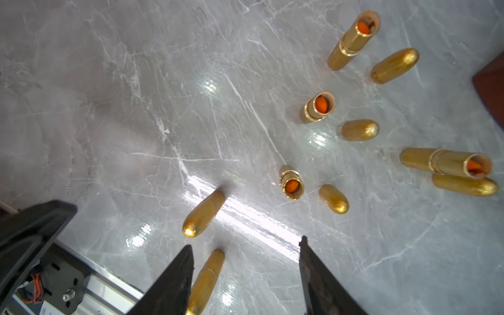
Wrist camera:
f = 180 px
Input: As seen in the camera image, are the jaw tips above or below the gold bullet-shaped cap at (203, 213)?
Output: below
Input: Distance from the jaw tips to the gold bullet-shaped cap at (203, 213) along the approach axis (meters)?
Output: 0.052
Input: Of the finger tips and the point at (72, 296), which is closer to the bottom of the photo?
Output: the point at (72, 296)
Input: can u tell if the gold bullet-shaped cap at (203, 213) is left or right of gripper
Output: left
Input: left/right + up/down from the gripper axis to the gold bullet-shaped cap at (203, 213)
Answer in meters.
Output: left by 0.038, then down by 0.024
